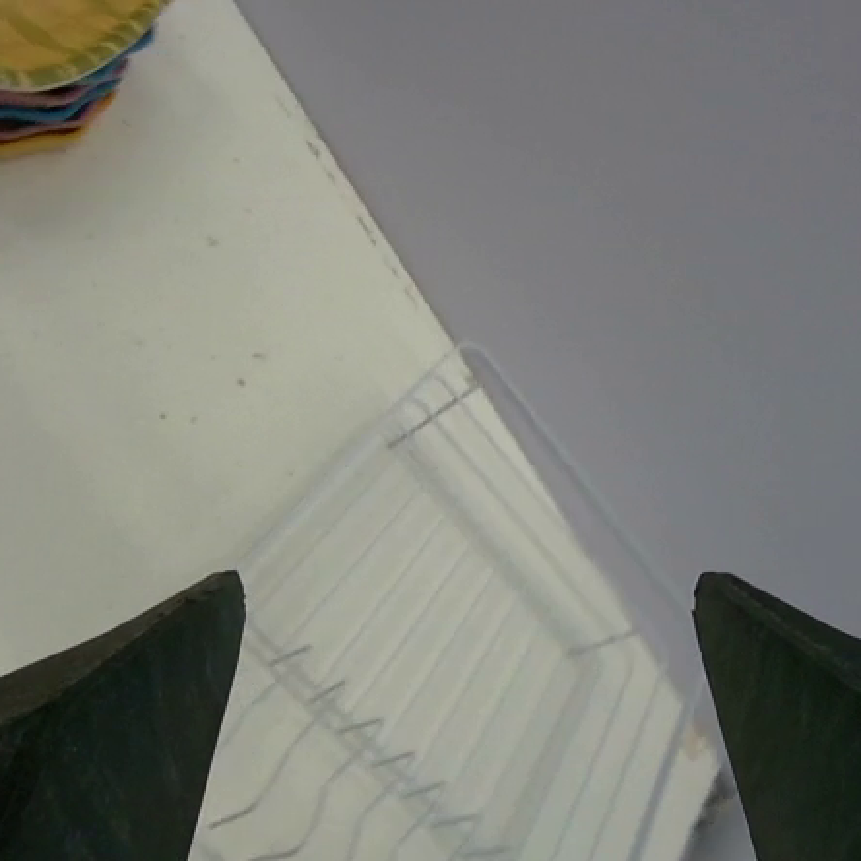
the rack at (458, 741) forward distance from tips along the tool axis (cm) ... 13
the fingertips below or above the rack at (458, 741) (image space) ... above
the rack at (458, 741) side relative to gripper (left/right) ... left
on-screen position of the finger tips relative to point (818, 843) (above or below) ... above
